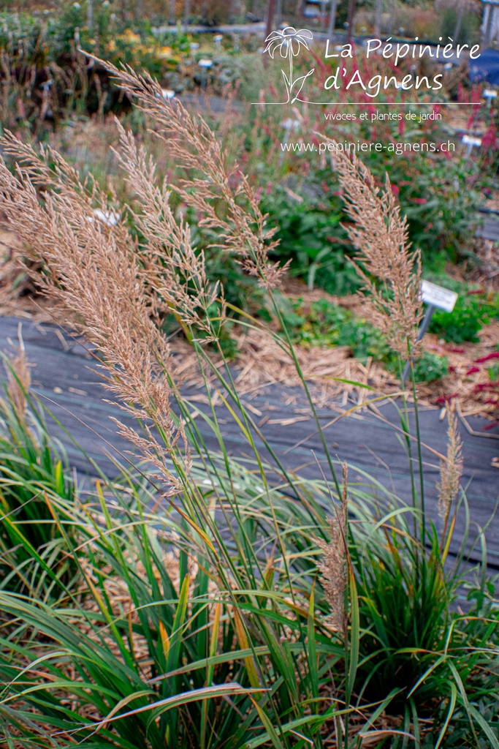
* **nearer the camera, the plant label on stake at (432, 302) or the feathery grass plume at (215, 179):** feathery grass plume
* **the surface at (34, 340) camera depth (meters):** 1.52
* **sensor-to-surface at (402, 638) distance (meters):** 0.77
